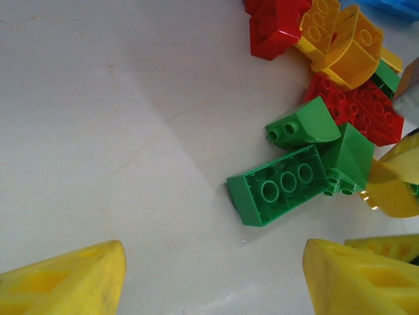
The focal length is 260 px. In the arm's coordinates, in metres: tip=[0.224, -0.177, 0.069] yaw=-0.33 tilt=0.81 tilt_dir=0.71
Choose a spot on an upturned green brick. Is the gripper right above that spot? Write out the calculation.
Upturned green brick: pixel (278, 190)
Where the gripper would land: (167, 241)
Offset right in the image ≈ 0.060 m
Offset up in the image ≈ 0.028 m
Image right, in the arm's axes = (cos(yaw), sin(yaw)) = (cos(-0.33), sin(-0.33)) = (0.946, -0.324)
Image up, in the arm's axes = (-sin(yaw), cos(yaw)) = (0.324, 0.946)
Move = offset right · image right + offset up · image up = 0.060 · (0.946, -0.324) + 0.028 · (0.324, 0.946) = (0.066, 0.007) m
Goal = tip + move = (0.224, -0.177) + (0.066, 0.007) = (0.290, -0.170) m
Length of the move = √(0.066² + 0.007²) = 0.066 m
Lined up (within 0.02 m)? 0.066 ≥ 0.02, so no
